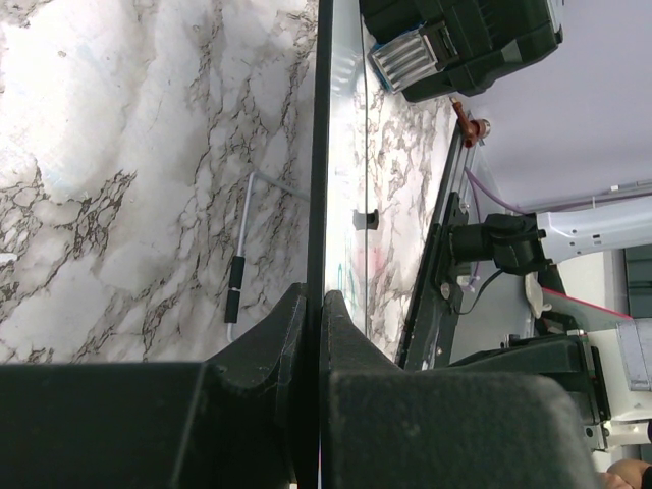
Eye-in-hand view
Point <5, 350> sits 21.0 centimeters from the camera.
Between point <625, 236> and point <491, 307>, the one that lies farther from the camera is point <491, 307>.
In this photo, of point <240, 15> and point <412, 227>, the more distant one is point <412, 227>.
The camera sees point <495, 110> at a depth of 82.4 centimeters.
In this image, the depth of point <15, 215> is roughly 22.0 centimeters.
